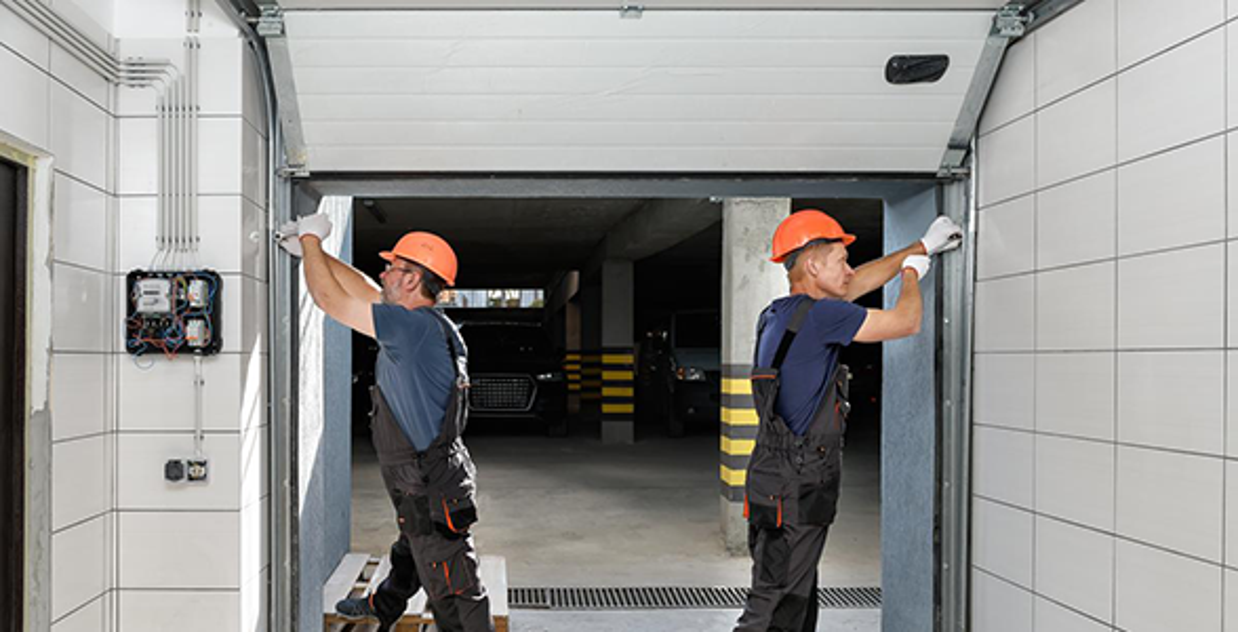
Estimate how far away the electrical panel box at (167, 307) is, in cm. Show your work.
Opposite edges: (125, 312), (221, 312)
Actual span ~ 30.3 cm
Apparent span = 221 - 125 = 96 px
Focal length ~ 820 px
Distance from the camera = focal length * actual span / apparent span = 820 * 30.3 / 96 = 258.8 cm
